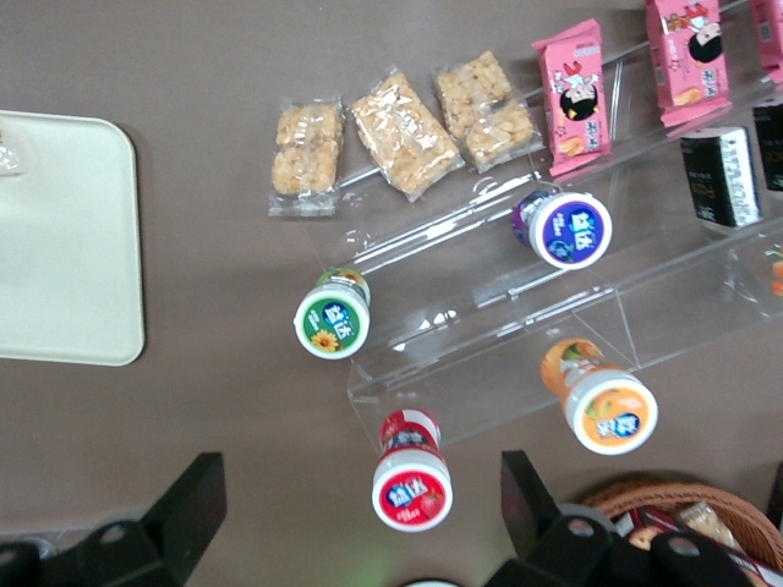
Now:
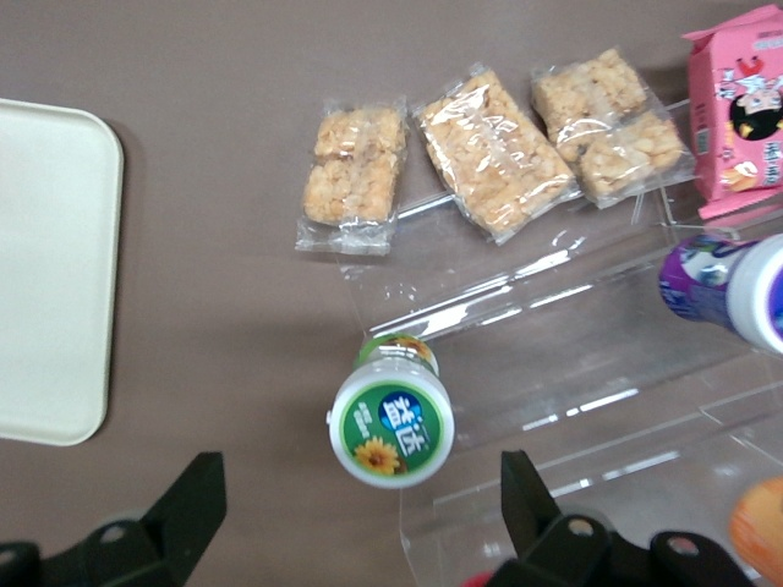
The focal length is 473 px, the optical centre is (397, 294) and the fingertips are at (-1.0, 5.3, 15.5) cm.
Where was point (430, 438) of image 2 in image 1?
[354, 328]
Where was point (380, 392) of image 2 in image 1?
[322, 303]
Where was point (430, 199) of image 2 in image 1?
[363, 171]
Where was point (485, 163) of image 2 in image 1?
[399, 143]
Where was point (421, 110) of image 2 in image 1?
[352, 105]
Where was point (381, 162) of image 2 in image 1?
[324, 147]
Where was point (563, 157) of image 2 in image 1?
[453, 136]
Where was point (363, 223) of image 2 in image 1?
[315, 193]
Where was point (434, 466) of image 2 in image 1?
[358, 344]
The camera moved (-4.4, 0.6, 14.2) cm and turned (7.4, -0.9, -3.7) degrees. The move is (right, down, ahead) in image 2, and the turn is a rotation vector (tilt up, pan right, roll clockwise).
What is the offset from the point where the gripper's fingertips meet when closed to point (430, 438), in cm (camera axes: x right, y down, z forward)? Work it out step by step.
Match in image 1: (354, 328)
Lens distortion: small
Corrected for the turn = (354, 328) rotated by (-7.4, 0.9, 3.7) degrees = (357, 388)
Disparity in x = 357 - 430 = -73 px
Pixels from centre = 357 - 397 = -40 px
Depth = (focal length · move right - pixels from centre · move ahead) / disparity = (473 · (-4.4) - (-40) · 14.2) / (-73) = (-2081.2 - (-568)) / (-73) = -1513.2 / (-73) = 20.7 cm
Right of the camera = (x - centre x) · depth / focal length = (430 - 397) · 20.7 / 473 = 1.4 cm
Down from the camera = (y - centre y) · depth / focal length = (438 - 294) · 20.7 / 473 = 6.3 cm
Offset = (right, down, depth) - fingertips = (1.4, 6.3, 20.7) - (-1.0, 5.3, 15.5) = (2.4, 1.0, 5.2) cm
Between the fingers? no
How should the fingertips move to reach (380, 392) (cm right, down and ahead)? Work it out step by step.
Match in image 1: (322, 303)
Lens distortion: small
Corrected for the turn = (322, 303) rotated by (-7.4, 0.9, 3.7) degrees = (326, 360)
Disparity in x = 326 - 380 = -54 px
Pixels from centre = 326 - 397 = -71 px
Depth = (focal length · move right - pixels from centre · move ahead) / disparity = (473 · (-4.4) - (-71) · 14.2) / (-54) = (-2081.2 - (-1008.2)) / (-54) = -1073 / (-54) = 19.9 cm
Right of the camera = (x - centre x) · depth / focal length = (380 - 397) · 19.9 / 473 = -0.7 cm
Down from the camera = (y - centre y) · depth / focal length = (392 - 294) · 19.9 / 473 = 4.1 cm
Offset = (right, down, depth) - fingertips = (-0.7, 4.1, 19.9) - (-1.0, 5.3, 15.5) = (0.3, -1.2, 4.4) cm
Between the fingers? no
